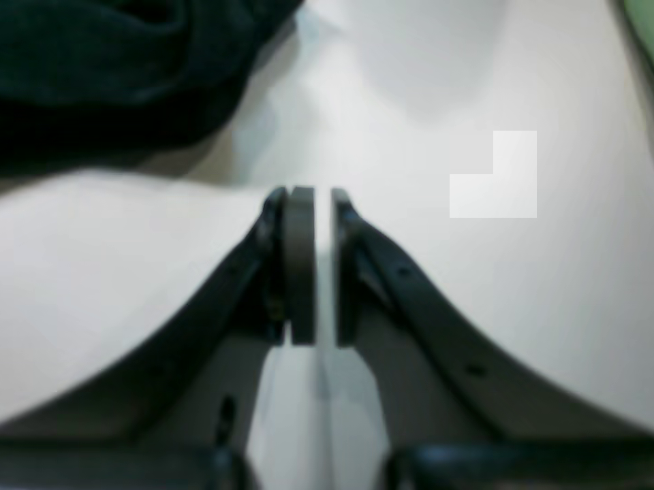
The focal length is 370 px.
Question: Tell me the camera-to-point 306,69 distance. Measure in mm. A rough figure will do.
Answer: 156

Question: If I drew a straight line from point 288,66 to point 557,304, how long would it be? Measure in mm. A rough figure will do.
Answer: 153

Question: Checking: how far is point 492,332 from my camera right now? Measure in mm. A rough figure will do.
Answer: 150

